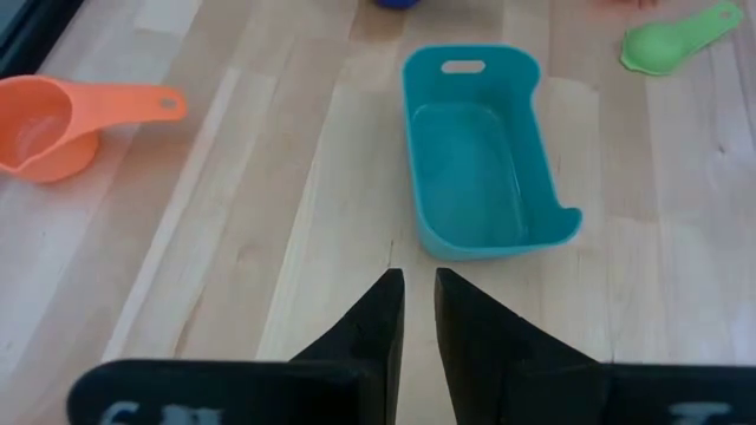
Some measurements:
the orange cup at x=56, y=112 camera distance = 28.5cm
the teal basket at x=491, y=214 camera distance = 29.6cm
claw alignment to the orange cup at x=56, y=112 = 25.6cm left, 3.2cm up
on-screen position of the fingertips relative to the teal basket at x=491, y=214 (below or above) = below
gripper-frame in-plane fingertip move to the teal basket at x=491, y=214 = 7.5cm right, 4.4cm down
